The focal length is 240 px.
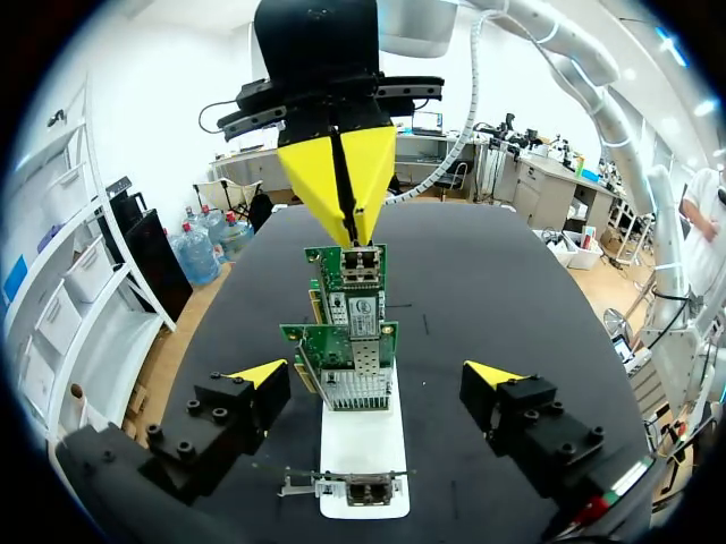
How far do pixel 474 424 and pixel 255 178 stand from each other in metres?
3.364

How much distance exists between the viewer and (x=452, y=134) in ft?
7.133

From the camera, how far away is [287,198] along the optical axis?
2.760 metres

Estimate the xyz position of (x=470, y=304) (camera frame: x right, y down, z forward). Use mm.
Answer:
(144, 41, 336)

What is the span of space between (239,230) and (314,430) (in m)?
1.468

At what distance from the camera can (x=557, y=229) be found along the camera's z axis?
1.626 meters

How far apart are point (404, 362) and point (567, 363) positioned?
0.241 metres

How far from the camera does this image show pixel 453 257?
1.392 ft

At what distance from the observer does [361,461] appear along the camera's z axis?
0.571ft

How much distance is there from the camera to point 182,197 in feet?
5.150

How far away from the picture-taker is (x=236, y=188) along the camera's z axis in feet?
5.417

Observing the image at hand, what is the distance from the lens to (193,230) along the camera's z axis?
134.1cm

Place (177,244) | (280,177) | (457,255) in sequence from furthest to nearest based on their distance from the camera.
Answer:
(280,177) > (177,244) > (457,255)

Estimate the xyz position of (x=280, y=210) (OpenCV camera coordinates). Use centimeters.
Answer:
(-26.2, -18.8, 61.4)

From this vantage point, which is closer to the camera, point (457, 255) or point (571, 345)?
point (571, 345)

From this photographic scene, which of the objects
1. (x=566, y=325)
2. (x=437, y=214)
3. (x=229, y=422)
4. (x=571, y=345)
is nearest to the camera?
(x=229, y=422)

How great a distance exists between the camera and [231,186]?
1590 millimetres

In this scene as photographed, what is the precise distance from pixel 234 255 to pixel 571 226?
2866 mm

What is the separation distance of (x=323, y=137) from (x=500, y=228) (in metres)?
0.545

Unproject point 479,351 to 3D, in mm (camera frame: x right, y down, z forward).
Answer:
(133, 95, 272)

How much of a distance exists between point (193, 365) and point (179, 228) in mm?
2082

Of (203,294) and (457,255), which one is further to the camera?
(203,294)

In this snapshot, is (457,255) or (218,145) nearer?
(457,255)
